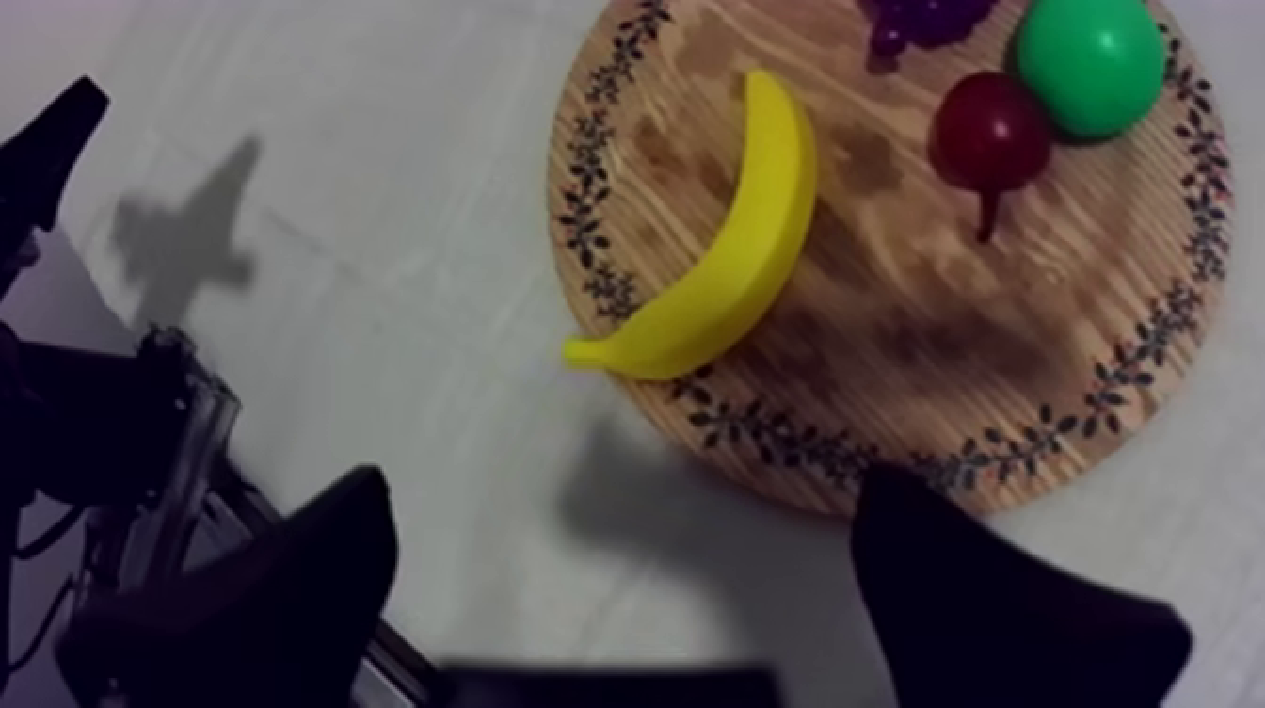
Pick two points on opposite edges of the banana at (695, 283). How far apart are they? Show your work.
True size ≈ 12.7 cm
Opposite edges: (632, 377), (808, 116)
Size in pixels = √((808 - 632)² + (377 - 116)²) = 315 px
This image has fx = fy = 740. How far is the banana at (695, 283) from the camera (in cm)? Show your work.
Depth = focal length × true size / size in pixels = 740 × 12.7 / 315 = 29.8 cm
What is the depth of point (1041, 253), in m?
0.265
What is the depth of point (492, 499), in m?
0.330
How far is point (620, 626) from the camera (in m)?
0.304
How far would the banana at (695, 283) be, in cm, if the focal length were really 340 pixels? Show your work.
Depth = focal length × true size / size in pixels = 340 × 12.7 / 315 = 13.7 cm
